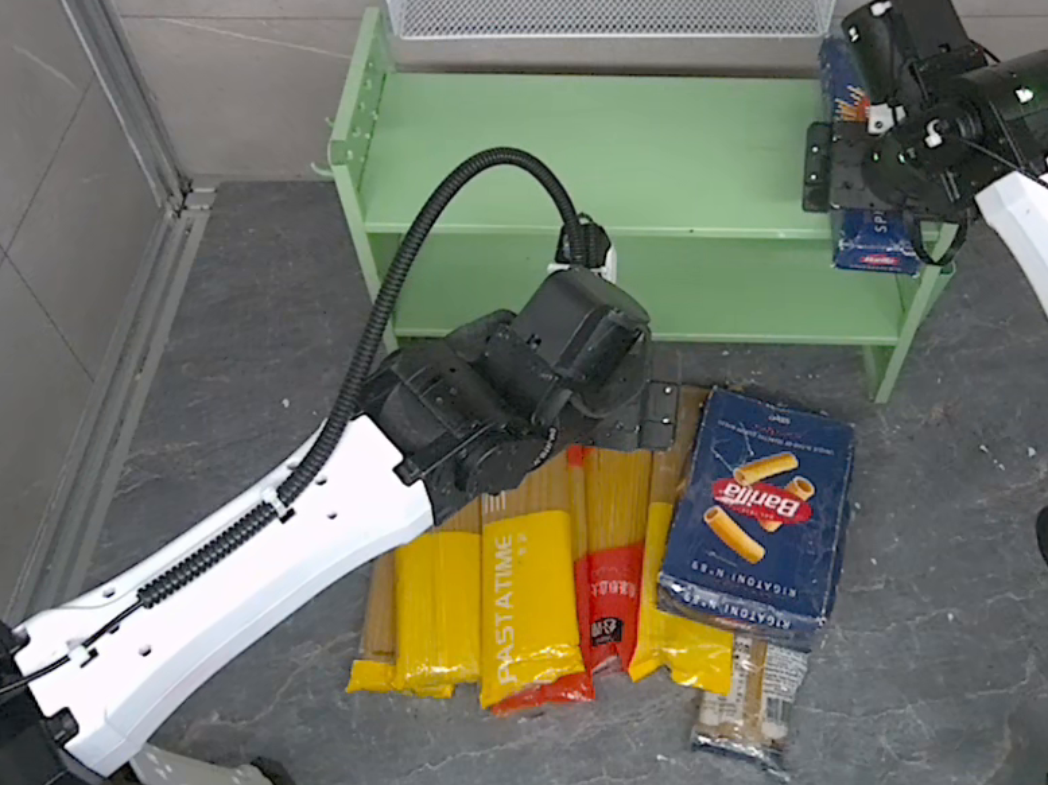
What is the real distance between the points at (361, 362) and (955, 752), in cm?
63.7
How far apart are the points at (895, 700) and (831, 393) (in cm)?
30.8
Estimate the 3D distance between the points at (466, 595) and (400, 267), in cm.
44.6
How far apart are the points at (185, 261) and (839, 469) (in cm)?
78.7
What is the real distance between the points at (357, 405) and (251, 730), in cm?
49.2
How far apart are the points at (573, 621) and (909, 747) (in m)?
0.299
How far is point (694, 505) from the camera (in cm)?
85.5
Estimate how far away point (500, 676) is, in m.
0.802
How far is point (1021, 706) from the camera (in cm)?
83.9
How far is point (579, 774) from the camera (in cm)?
80.7
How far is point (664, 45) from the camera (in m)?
1.111
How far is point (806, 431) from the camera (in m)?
0.914
